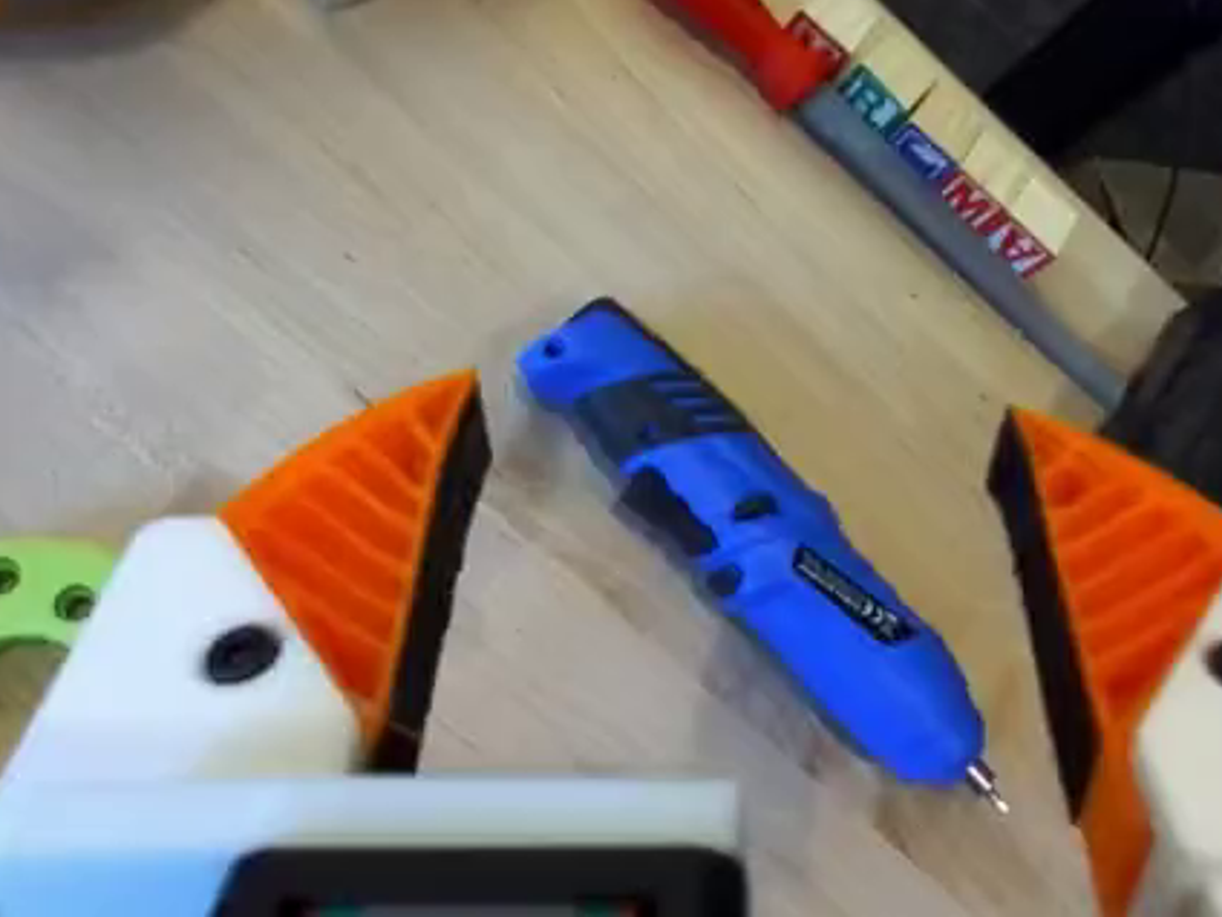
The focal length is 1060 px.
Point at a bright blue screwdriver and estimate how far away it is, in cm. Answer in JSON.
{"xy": [756, 552], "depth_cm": 34.1}
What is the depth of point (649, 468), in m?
0.34
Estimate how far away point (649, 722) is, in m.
0.35
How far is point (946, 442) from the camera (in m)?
0.44
